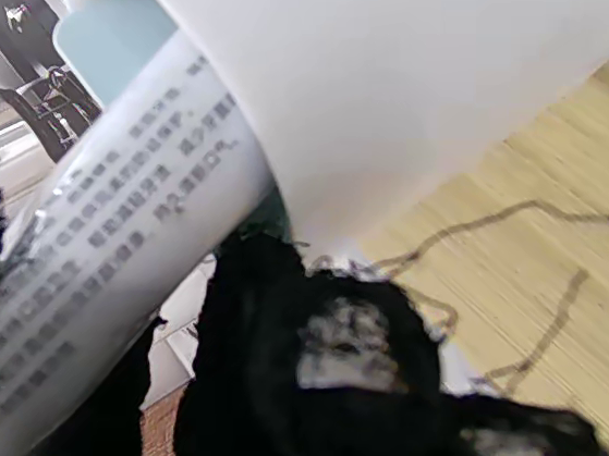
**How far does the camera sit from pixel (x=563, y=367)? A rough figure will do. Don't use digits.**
eleven inches

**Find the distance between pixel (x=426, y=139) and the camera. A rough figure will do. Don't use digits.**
four inches

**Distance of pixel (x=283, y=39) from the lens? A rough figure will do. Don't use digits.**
three inches

